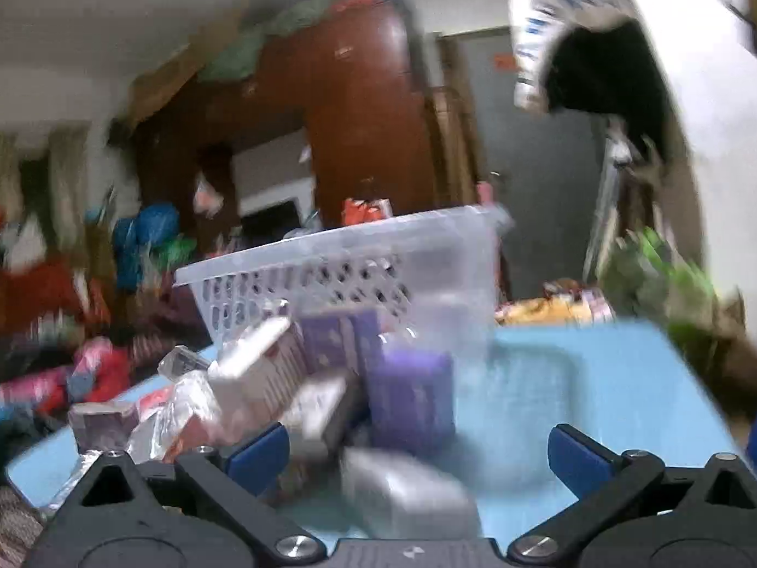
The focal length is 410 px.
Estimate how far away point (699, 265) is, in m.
1.004
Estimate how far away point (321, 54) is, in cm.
224.3
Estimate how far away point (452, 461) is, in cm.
21.0
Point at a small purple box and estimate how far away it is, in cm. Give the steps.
Pixel: (411, 385)
Edge pixels: (369, 401), (452, 399)
Apparent size = √((452 - 369)² + (401 - 399)²) = 83 px
Actual size ≈ 4.7 cm
Depth = focal length · actual size / apparent size = 410 · 4.7 / 83 = 23.2 cm
